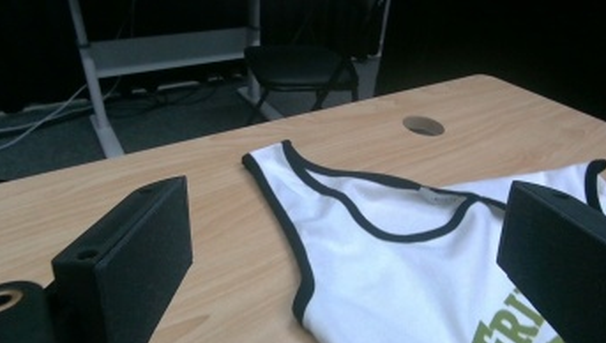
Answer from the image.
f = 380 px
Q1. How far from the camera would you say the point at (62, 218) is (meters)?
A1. 0.284 metres

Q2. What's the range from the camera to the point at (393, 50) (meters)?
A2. 1.337 metres

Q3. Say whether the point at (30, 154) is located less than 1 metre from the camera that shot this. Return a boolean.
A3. false

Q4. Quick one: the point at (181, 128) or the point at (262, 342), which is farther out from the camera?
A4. the point at (181, 128)

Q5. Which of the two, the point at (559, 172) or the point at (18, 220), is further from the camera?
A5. the point at (559, 172)

